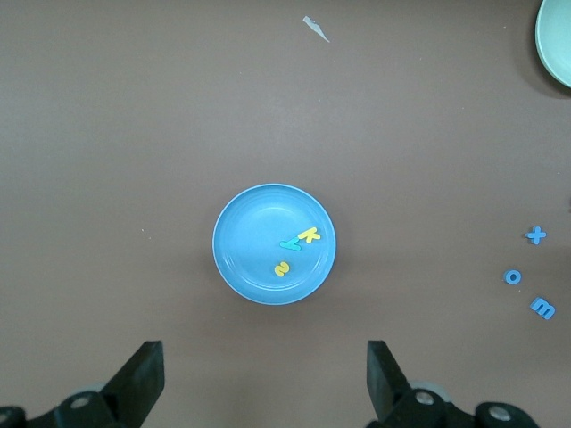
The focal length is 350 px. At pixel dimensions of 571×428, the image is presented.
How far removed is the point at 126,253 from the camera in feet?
1.912

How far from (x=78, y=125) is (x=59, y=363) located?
1.364 feet

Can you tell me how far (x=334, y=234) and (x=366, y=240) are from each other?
0.066 metres

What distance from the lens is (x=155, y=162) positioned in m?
0.565

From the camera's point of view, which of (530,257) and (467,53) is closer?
(467,53)

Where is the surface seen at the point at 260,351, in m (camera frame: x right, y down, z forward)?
(-0.049, 0.233, 0.599)

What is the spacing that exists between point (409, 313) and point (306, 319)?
0.177 m

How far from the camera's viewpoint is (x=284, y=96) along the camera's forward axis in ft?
1.809

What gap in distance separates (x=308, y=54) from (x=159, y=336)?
53.3 centimetres

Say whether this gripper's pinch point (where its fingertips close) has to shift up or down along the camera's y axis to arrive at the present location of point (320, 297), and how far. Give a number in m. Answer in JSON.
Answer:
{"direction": "down", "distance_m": 0.073}

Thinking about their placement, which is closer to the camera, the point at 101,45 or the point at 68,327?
the point at 101,45

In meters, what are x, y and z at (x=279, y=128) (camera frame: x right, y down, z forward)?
(-0.014, -0.144, 0.557)

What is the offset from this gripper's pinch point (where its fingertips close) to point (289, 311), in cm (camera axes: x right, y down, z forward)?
(1.2, 9.8, 42.6)

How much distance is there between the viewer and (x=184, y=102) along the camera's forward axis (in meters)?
0.554

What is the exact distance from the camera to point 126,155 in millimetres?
564

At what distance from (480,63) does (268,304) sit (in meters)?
0.512

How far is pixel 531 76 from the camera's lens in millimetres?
543

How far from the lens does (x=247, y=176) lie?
22.30 inches

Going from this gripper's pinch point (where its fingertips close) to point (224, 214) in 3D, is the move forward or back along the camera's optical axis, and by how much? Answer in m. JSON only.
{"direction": "forward", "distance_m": 0.389}

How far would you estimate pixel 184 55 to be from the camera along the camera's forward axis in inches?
21.48

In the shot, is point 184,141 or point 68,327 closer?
point 184,141

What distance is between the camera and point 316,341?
1.954 feet

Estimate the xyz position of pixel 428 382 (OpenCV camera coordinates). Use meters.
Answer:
(0.246, 0.288, 0.601)

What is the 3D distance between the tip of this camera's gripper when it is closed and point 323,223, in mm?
403
